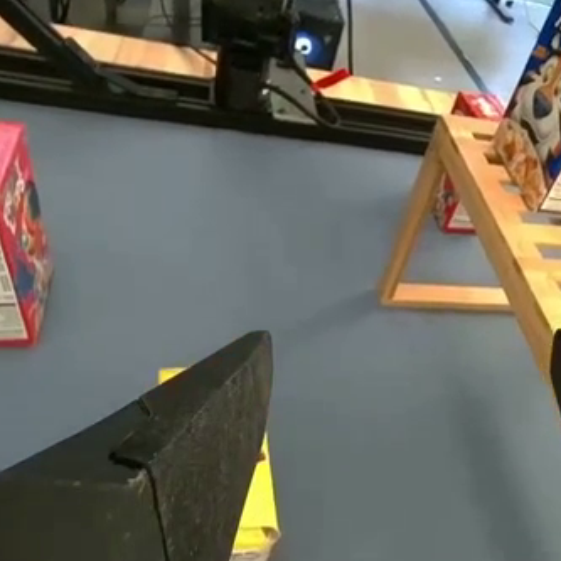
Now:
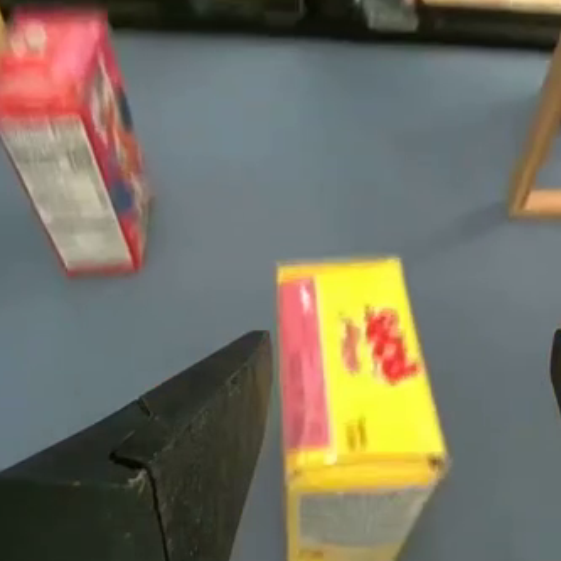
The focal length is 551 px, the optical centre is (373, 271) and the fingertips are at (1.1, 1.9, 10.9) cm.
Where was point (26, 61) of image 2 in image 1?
out of view
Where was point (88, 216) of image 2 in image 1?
out of view
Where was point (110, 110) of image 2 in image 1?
[20, 203]
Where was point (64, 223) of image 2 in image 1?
out of view
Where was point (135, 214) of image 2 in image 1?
[35, 294]
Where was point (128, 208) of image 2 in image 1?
[29, 289]
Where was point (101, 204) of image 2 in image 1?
[4, 289]
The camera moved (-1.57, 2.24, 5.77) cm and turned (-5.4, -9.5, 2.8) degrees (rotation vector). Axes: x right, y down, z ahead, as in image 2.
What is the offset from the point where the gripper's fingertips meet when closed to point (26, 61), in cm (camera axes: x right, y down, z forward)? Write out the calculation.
In image 1: out of view, so can't triangulate
Depth by eye: about 24.3 cm
Right of the camera: about -15.5 cm
Down from the camera: about -9.4 cm
Offset = (right, down, depth) - fingertips = (-15.5, -9.4, 24.3) - (1.1, 1.9, 10.9) = (-16.6, -11.3, 13.4) cm
If I closed now, would that point be between the fingertips? no
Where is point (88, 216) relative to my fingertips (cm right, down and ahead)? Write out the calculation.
In image 1: out of view, so can't triangulate
Depth by eye: about 28.7 cm
Right of the camera: about -15.0 cm
Down from the camera: about -2.9 cm
Offset = (right, down, depth) - fingertips = (-15.0, -2.9, 28.7) - (1.1, 1.9, 10.9) = (-16.1, -4.8, 17.8) cm
If I closed now, would that point be between the fingertips? no
